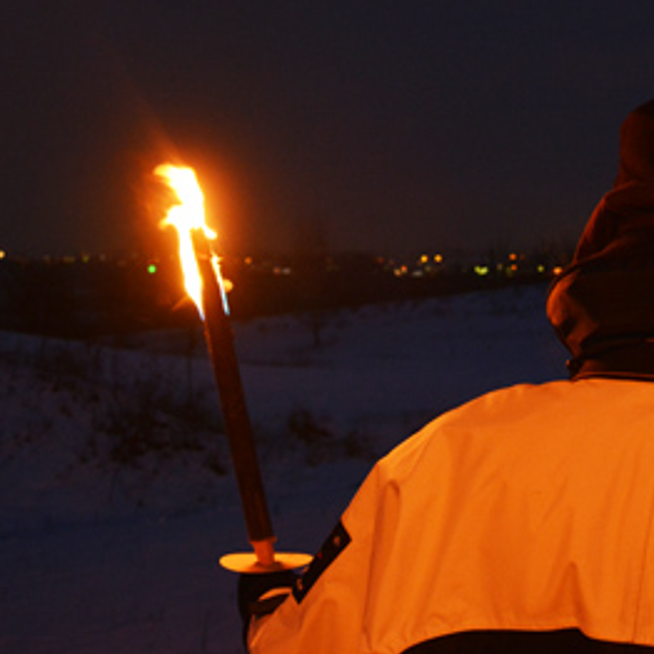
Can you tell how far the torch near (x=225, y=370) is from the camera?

roughly 1.040 m

